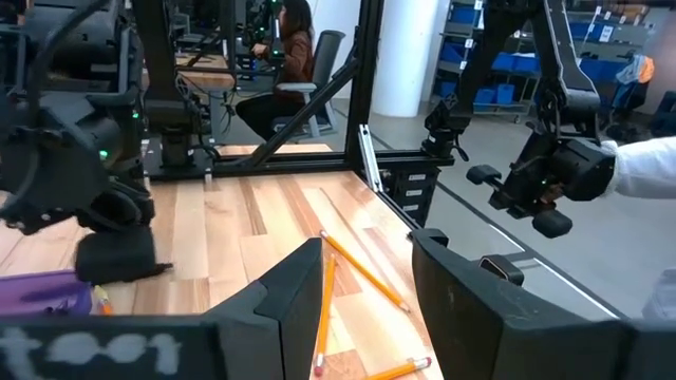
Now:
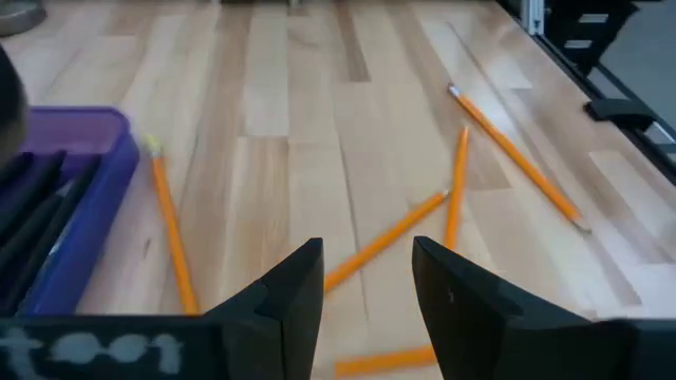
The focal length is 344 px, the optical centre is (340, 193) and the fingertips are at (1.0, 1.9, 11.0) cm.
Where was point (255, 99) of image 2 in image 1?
[181, 254]
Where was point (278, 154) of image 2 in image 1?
[201, 289]
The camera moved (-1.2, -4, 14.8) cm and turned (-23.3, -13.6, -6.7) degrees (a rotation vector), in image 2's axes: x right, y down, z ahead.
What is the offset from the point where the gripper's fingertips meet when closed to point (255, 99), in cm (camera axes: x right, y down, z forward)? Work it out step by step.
Match in image 1: (181, 254)
Lens distortion: small, but the parallax is too slight for a reliable depth
Depth by eye ~ 32.9 cm
Right of the camera = (x - centre x) * depth / focal length = (255 - 340) * 32.9 / 344 = -8.1 cm
Down from the camera = (y - centre y) * depth / focal length = (99 - 193) * 32.9 / 344 = -9.0 cm
From the fingertips = (right, down, depth) - fingertips = (-8.1, -9.0, 32.9) - (1.0, 1.9, 11.0) = (-9.1, -10.9, 21.9) cm
If I closed now, would that point be between the fingertips? no
